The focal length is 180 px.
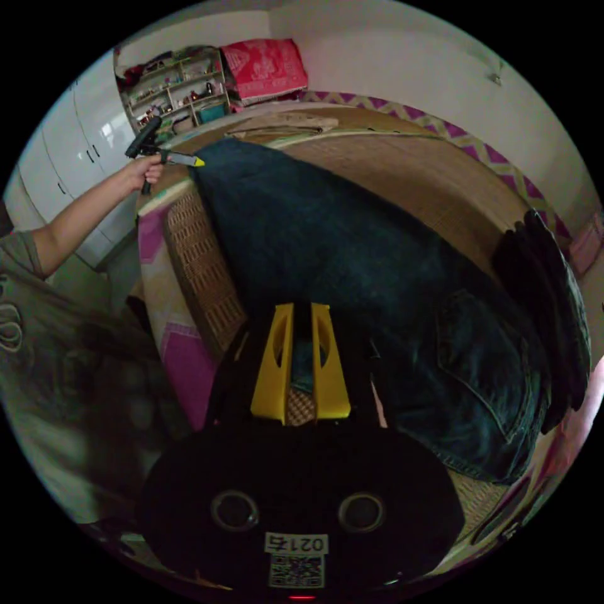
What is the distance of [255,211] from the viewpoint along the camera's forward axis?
0.945ft

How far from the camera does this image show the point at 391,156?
0.427 metres

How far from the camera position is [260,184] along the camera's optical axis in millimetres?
332

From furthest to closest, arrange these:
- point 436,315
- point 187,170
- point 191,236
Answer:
point 187,170 → point 191,236 → point 436,315

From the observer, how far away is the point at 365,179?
13.57 inches

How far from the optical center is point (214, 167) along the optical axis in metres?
0.397

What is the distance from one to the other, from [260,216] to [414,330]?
0.293 m

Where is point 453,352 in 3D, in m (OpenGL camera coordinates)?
(0.176, -0.052, -0.165)

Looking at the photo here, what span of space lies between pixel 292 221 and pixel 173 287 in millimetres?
228

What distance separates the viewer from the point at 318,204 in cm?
29.1

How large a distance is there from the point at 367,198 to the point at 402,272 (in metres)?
0.182

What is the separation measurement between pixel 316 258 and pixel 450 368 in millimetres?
218

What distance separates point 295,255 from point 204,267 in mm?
150

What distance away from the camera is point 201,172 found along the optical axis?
0.390 metres

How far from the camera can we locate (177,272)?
26.1 cm

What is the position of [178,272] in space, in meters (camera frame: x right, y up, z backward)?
(-0.219, 0.060, -0.261)

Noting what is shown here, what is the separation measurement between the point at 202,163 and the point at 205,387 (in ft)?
2.139

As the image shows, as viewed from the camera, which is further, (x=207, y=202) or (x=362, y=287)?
(x=207, y=202)

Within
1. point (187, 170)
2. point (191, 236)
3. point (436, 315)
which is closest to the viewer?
point (436, 315)

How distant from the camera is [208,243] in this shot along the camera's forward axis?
27.8 centimetres

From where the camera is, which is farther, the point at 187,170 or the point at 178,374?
the point at 187,170

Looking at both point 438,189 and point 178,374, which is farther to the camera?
point 438,189

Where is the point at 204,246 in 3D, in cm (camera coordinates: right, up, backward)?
(-17.6, 10.6, -27.5)
